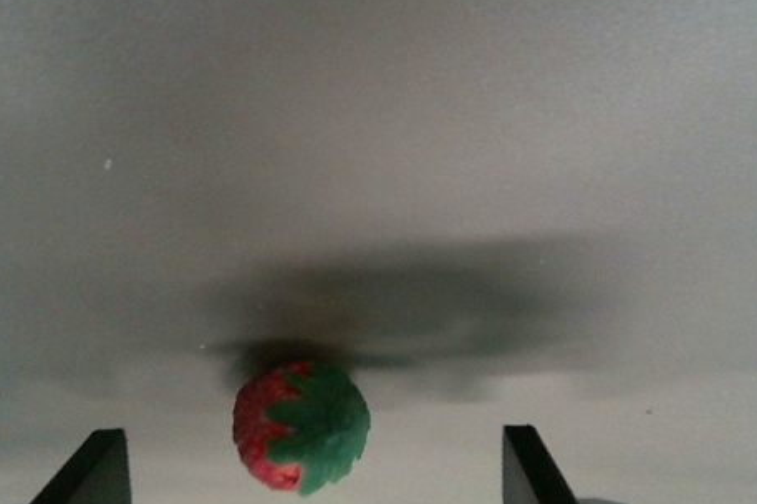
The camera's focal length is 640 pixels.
alignment offset from the tool axis to the strawberry @ x=300, y=416 ... 0 cm to the left, 1 cm up
